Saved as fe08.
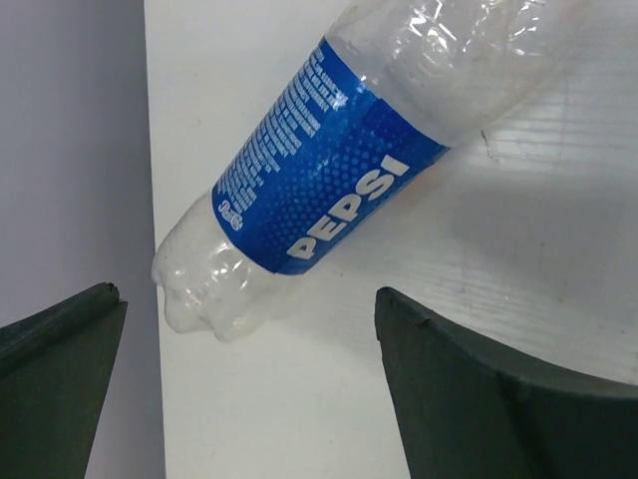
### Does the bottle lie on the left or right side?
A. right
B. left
A. right

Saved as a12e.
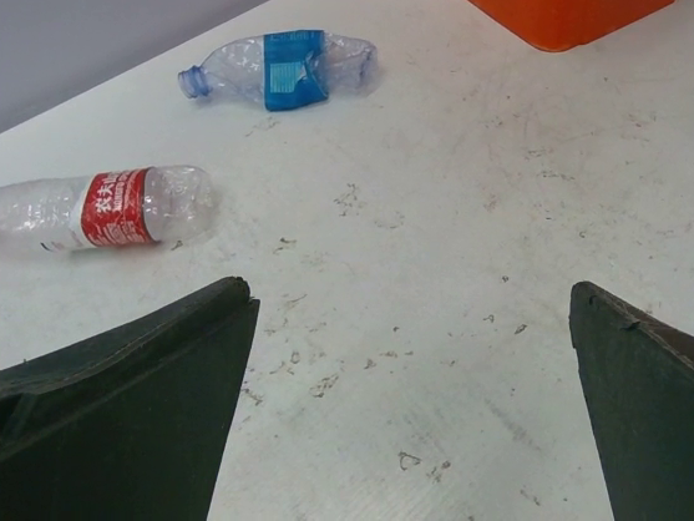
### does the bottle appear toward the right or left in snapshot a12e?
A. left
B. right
A. left

